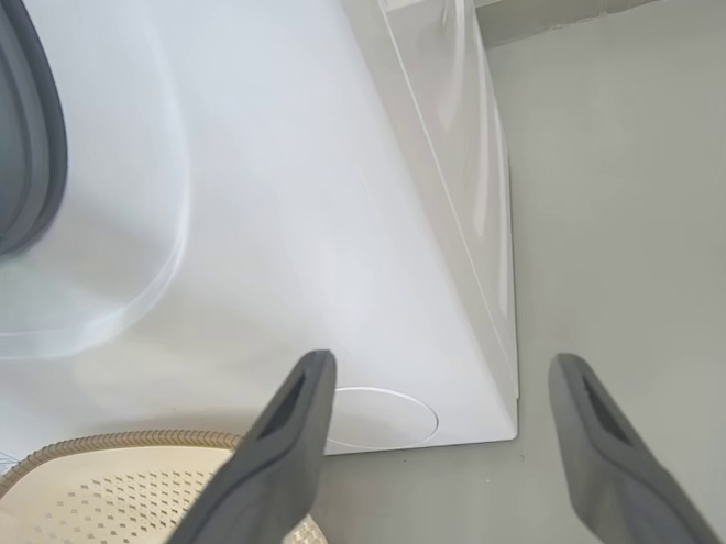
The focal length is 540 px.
[request] Checking: how far is the spot at pixel <221, 215> from my camera right now?
[reply] 27.5 cm or so.
[request] Which of the spot at pixel <132, 334> and the spot at pixel <348, 104> is the camera farther from?
[reply] The spot at pixel <132, 334> is deeper.
[request] Is the spot at pixel <447, 270> further back in the scene than the spot at pixel <133, 365>? Reply YES or NO.
[reply] NO
[request] What's the range from the camera to the spot at pixel <249, 128>?
[reply] Close to 23.4 cm.
